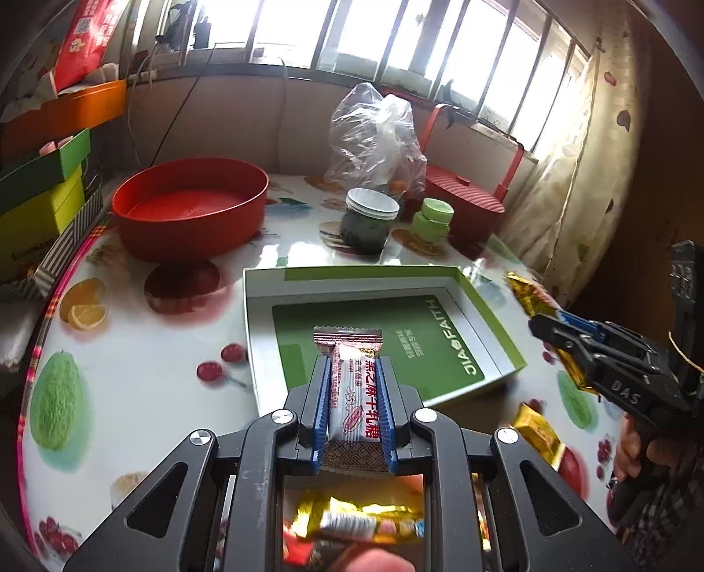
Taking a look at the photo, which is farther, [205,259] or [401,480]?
[205,259]

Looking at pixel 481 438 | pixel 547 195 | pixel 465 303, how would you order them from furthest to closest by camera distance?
pixel 547 195
pixel 465 303
pixel 481 438

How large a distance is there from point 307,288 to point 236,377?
0.361ft

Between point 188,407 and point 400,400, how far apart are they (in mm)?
159

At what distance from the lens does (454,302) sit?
319 mm

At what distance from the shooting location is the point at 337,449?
87 mm

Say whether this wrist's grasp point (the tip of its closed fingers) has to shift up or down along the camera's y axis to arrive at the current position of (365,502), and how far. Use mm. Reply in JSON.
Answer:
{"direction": "down", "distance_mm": 104}

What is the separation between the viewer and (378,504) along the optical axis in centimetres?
14.4

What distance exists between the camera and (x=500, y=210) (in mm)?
466

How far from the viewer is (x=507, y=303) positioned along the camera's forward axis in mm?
357

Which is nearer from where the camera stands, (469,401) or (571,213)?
(469,401)

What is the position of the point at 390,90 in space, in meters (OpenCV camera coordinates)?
(0.090, -0.455, 0.469)

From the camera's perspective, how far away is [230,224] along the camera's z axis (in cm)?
26.1

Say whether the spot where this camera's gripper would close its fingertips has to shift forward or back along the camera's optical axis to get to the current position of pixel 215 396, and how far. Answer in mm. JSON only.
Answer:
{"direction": "forward", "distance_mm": 41}

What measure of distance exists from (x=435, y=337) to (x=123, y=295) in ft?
1.069

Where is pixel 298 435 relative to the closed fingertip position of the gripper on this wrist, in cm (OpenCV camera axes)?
(-1.5, 0.7, -5.8)

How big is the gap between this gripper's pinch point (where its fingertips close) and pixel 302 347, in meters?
0.100

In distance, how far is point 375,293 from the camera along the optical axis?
0.293 metres

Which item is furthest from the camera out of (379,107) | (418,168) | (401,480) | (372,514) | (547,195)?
(547,195)

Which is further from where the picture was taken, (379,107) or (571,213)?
(571,213)

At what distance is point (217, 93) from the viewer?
0.376m

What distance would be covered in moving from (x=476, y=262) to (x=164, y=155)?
651 millimetres

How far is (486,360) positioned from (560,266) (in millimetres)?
546

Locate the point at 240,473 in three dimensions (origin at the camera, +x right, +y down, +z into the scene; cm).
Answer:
(-2.6, 4.2, 5.1)

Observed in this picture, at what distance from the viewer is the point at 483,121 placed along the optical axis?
550mm

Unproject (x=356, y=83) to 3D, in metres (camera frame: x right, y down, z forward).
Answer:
(0.014, -0.447, 0.442)

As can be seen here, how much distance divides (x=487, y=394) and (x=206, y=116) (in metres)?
0.651
